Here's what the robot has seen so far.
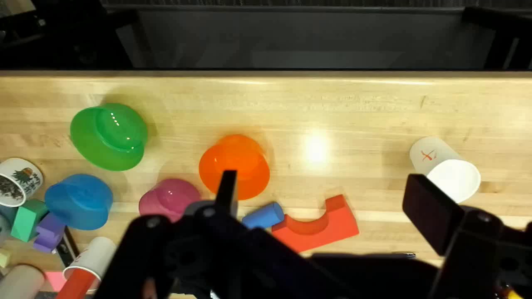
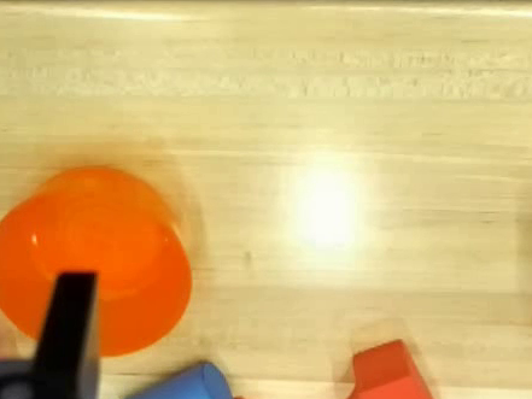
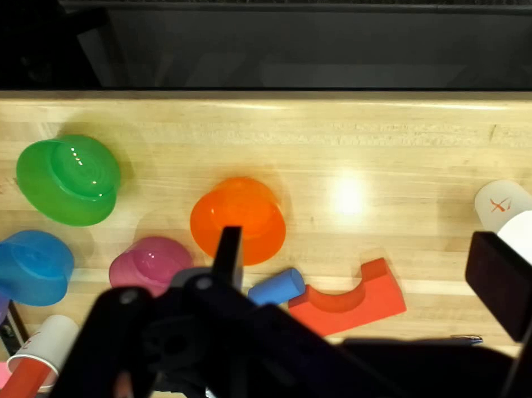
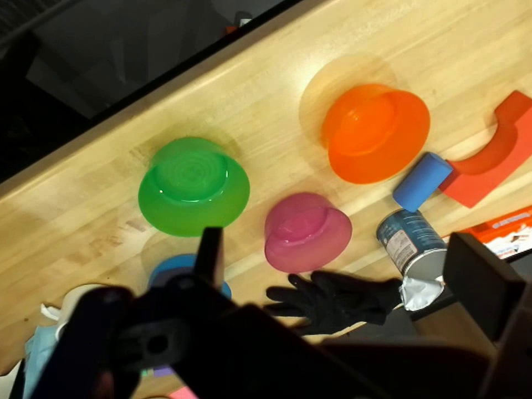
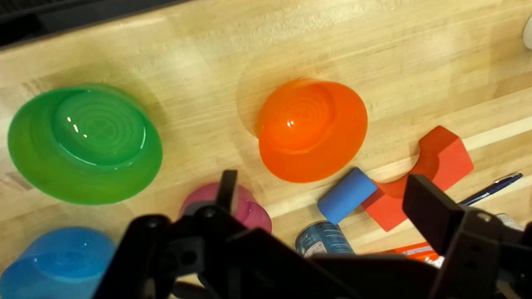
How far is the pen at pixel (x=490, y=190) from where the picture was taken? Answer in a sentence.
The depth is 51.7 centimeters.
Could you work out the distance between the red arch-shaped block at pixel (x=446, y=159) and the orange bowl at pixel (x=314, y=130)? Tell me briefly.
Roughly 18.3 centimeters.
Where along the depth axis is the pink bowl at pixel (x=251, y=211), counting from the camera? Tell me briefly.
Roughly 37.6 centimeters from the viewpoint.
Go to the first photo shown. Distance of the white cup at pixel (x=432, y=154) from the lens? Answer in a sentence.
I'd say 45.2 centimeters.
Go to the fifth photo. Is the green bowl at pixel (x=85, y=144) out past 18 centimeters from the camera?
Yes
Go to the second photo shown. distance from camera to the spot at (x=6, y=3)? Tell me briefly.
Maybe 46.1 centimeters.
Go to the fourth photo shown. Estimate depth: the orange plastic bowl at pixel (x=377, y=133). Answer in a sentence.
It's about 49.2 centimeters away.
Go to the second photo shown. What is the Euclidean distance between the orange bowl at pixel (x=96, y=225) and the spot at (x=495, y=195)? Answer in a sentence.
That's roughly 23.5 centimeters.
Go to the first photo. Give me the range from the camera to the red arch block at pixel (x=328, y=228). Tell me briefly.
Looks like 56.6 centimeters.
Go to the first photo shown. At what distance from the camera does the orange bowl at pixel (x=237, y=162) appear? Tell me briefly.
Approximately 54.2 centimeters.
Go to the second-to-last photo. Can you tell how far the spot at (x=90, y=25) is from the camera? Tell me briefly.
Close to 120.7 centimeters.
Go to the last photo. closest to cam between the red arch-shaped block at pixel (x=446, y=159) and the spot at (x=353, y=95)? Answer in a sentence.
The spot at (x=353, y=95) is nearer.
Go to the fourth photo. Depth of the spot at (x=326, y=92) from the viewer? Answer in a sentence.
It's about 44.4 centimeters away.
